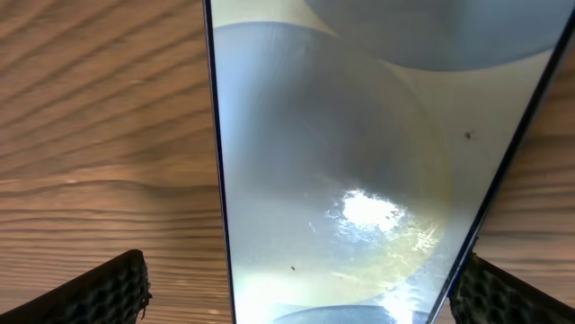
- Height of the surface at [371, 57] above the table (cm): 0
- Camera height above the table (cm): 7
